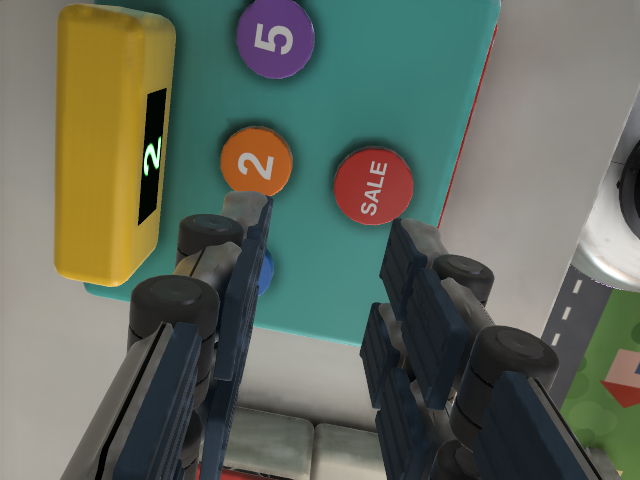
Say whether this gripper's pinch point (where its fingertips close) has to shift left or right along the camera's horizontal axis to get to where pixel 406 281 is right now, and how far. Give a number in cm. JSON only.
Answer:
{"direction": "right", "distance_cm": 2.1}

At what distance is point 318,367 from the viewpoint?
42.5 centimetres

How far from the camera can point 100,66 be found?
21.4cm

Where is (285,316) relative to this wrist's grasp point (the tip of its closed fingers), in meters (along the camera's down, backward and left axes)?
(0.024, -0.165, 0.020)

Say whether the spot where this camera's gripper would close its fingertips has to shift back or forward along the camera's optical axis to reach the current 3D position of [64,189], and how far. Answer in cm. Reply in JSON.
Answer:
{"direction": "forward", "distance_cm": 8.6}

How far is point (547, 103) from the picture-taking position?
1.132ft

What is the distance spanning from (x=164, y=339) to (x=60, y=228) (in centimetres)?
18.3

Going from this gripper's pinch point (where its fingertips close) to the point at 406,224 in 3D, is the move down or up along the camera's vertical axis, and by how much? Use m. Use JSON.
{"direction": "up", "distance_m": 0.024}

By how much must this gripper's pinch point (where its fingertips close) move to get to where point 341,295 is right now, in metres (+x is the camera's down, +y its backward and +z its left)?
(0.011, -0.159, -0.012)

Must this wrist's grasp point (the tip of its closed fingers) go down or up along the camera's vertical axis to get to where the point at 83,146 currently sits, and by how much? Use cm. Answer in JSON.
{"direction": "up", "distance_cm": 5.8}

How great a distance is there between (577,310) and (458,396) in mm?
1209

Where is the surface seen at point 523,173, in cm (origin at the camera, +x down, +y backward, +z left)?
(-4.4, -36.2, -13.4)

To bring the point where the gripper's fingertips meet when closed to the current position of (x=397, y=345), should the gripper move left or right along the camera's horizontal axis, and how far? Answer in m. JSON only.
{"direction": "right", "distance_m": 0.021}

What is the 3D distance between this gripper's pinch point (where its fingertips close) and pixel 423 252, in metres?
0.032

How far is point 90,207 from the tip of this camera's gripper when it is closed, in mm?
136

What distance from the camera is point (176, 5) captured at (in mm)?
256

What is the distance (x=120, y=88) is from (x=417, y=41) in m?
0.134

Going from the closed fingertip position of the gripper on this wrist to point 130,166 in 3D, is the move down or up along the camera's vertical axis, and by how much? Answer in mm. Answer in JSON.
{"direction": "up", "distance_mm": 50}

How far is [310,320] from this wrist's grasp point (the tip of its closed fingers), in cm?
16.8

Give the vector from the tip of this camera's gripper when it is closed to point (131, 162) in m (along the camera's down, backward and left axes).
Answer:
(-0.052, -0.084, 0.079)
